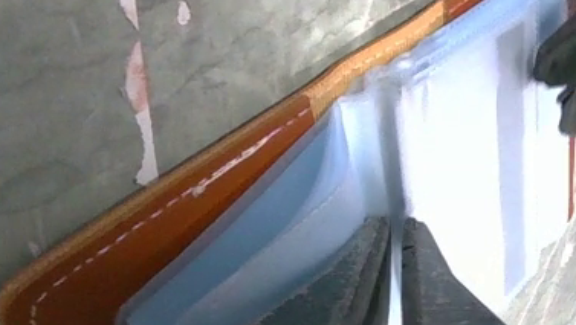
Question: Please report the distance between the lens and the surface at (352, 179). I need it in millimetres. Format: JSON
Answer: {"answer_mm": 139}

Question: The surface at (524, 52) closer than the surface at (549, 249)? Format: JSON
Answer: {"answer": true}

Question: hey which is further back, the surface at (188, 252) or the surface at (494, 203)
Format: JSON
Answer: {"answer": "surface at (494, 203)"}

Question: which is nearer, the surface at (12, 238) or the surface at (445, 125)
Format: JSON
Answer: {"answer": "surface at (12, 238)"}

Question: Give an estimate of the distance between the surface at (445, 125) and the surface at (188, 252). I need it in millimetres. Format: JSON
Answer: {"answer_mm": 72}

